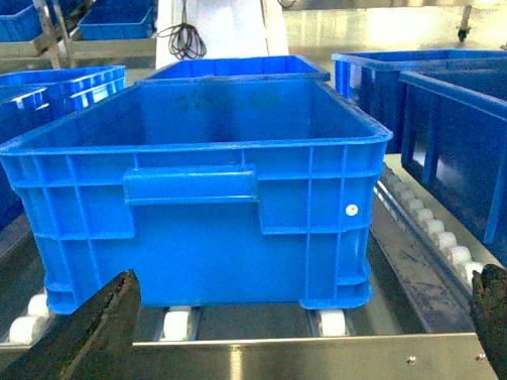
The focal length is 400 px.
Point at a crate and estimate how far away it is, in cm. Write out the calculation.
Pixel: (229, 193)
Endpoints: (22, 198), (372, 191)
Span in the image = √((372 − 22)² + (198 − 191)²) = 350 px
Real span ≈ 29.6 cm
Distance = focal length × real span ÷ span in the image = 400 × 29.6 ÷ 350 = 33.8 cm
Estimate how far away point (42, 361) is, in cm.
6.9
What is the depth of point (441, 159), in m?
0.591
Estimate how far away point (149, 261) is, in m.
0.363
